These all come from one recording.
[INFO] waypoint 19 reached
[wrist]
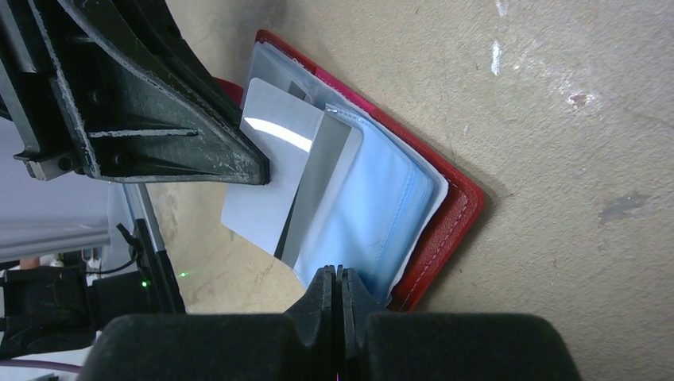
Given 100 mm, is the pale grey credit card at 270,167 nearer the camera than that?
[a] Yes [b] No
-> [b]
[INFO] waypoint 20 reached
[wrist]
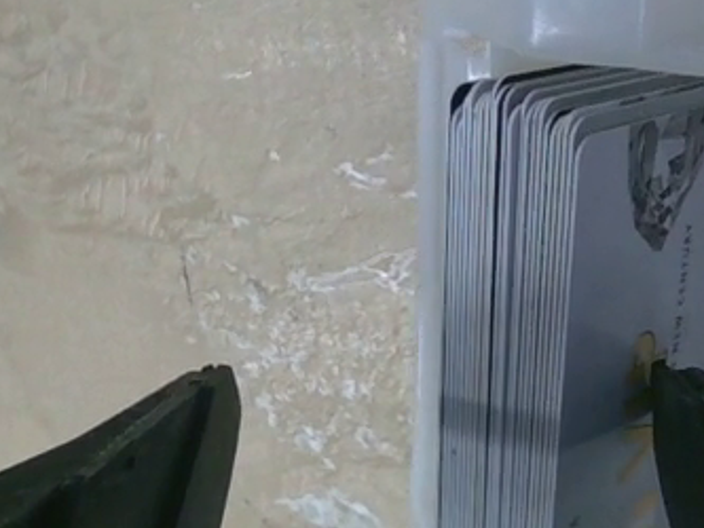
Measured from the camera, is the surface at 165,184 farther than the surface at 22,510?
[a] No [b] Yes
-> [b]
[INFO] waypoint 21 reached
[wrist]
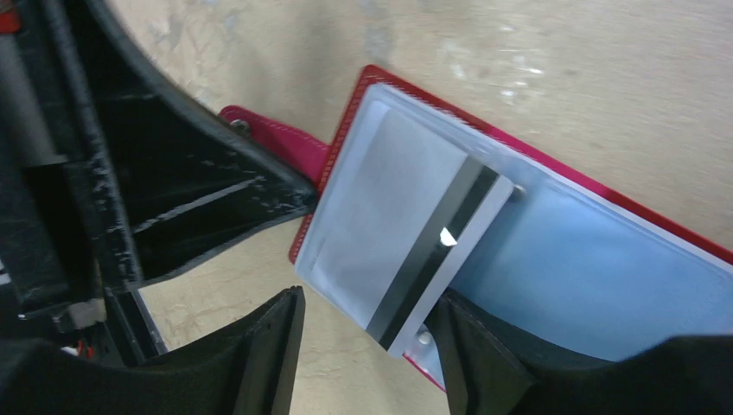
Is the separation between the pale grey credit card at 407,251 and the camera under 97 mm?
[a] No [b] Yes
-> [a]
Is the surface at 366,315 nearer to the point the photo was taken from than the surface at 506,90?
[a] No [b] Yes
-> [a]
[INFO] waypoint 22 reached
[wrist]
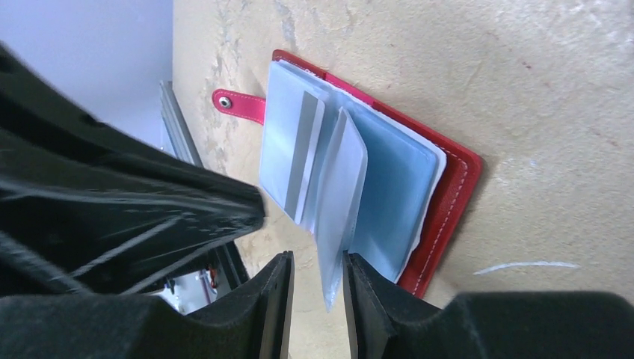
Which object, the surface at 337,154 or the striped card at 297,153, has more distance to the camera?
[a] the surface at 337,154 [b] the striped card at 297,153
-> [b]
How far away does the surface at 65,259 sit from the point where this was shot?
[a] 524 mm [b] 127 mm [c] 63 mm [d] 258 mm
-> [b]
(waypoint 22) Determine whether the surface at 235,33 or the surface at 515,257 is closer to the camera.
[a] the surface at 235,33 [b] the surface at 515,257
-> [b]
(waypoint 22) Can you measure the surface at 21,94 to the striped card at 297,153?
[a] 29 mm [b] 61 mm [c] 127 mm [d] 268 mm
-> [c]
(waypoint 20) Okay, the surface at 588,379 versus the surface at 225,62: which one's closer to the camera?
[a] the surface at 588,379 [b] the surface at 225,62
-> [a]
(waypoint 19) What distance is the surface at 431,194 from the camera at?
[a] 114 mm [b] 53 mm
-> [a]
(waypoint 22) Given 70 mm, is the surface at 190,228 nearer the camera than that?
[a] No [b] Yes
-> [a]
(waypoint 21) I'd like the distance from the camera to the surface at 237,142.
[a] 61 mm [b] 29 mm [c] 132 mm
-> [c]
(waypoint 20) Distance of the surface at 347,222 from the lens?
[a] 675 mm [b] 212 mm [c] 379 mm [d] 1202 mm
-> [b]
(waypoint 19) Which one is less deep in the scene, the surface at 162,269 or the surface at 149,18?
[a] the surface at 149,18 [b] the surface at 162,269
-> [a]
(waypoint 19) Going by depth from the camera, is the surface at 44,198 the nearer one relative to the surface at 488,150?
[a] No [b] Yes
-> [a]
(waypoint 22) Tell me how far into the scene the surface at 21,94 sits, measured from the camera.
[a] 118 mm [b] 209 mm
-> [a]
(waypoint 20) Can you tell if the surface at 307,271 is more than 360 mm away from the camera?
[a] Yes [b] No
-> [b]
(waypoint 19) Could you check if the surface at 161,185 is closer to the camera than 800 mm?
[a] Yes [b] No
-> [a]
